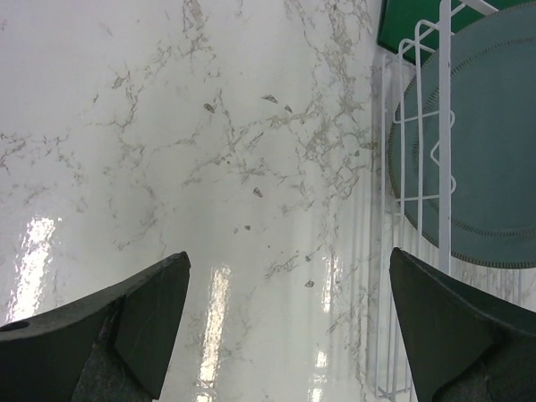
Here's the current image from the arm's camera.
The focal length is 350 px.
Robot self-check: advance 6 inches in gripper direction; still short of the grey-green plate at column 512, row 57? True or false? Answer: true
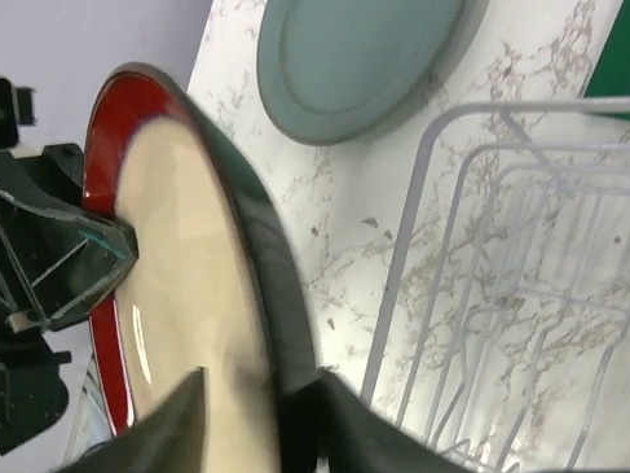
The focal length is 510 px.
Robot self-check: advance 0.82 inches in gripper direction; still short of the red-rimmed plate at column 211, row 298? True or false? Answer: true
